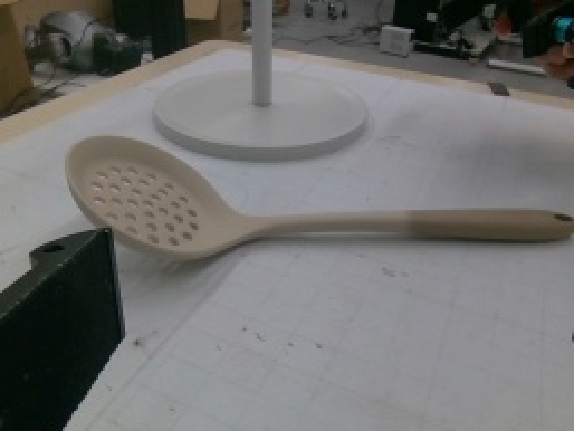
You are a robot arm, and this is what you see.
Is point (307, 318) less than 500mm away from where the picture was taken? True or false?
true
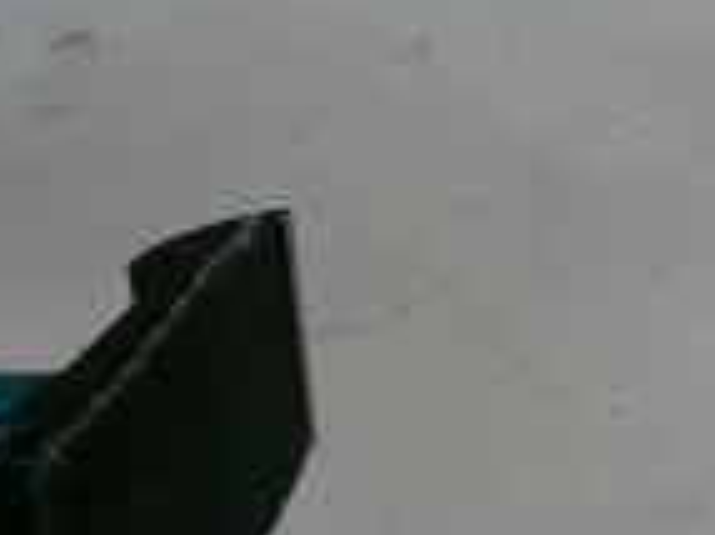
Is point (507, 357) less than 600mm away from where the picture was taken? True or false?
true
